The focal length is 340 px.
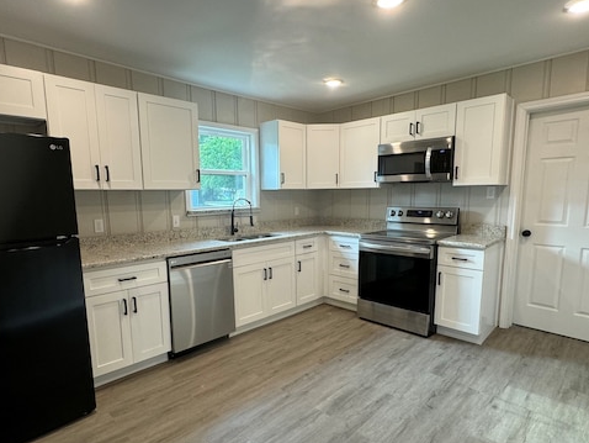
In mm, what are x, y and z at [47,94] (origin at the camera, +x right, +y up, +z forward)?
(-1692, 860, 2308)

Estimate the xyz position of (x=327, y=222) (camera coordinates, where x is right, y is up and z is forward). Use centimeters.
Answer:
(45, -3, 487)

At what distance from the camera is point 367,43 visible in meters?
2.67

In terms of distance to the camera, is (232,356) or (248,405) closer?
(248,405)

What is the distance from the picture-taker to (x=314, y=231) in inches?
158

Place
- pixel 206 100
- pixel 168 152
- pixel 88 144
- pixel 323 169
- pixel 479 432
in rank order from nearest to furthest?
pixel 479 432, pixel 88 144, pixel 168 152, pixel 206 100, pixel 323 169

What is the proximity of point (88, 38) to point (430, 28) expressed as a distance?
241cm

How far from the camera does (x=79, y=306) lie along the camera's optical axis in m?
2.02

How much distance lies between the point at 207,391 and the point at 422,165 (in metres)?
2.85

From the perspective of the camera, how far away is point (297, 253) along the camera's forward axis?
148 inches

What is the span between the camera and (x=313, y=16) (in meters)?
2.25

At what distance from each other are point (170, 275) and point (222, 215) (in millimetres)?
1209

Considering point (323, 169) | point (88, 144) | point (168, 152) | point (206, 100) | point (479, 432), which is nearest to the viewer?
point (479, 432)

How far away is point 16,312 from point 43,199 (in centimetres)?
64

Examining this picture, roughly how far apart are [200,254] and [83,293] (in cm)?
99

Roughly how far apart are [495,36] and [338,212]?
103 inches

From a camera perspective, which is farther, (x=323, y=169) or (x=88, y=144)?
(x=323, y=169)

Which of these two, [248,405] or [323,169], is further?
[323,169]

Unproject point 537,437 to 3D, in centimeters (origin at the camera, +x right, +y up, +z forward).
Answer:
(138, -123, 192)

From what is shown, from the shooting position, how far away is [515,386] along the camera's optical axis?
2426 millimetres

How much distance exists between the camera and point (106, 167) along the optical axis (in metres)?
2.60

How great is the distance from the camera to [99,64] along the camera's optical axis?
2.82m

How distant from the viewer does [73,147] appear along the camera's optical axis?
7.94ft
